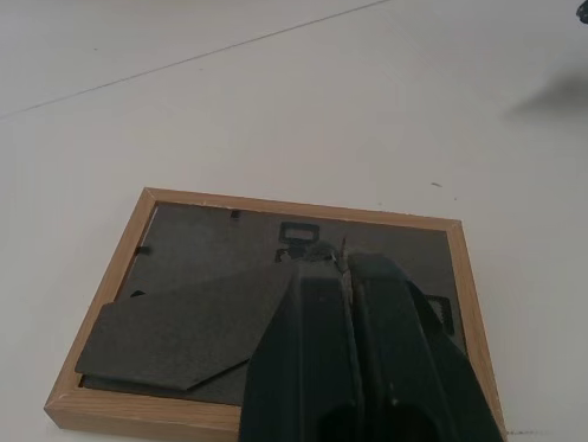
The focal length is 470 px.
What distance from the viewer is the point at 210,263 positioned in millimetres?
188

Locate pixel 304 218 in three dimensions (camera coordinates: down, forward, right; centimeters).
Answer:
(-0.1, 21.0, 0.5)

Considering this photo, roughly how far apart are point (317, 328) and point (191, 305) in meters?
0.108

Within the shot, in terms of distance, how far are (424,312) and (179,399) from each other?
107mm

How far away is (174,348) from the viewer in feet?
0.513

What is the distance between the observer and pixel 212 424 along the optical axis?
146 millimetres

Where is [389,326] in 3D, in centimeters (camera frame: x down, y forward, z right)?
(1.5, 6.6, 1.4)

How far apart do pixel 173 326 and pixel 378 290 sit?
0.107 metres

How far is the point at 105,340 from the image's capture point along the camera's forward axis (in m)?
0.161

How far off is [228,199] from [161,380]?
0.300 feet

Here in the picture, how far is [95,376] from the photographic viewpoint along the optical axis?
0.508ft

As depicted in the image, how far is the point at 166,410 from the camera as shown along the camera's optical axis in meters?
0.149

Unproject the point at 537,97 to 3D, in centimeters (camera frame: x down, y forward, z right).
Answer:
(-9.7, 36.3, 19.2)

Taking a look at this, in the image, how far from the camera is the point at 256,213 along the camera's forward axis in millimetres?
210

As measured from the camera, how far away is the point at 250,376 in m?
0.064

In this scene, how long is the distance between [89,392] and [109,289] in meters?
0.039

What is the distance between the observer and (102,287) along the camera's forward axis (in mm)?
180
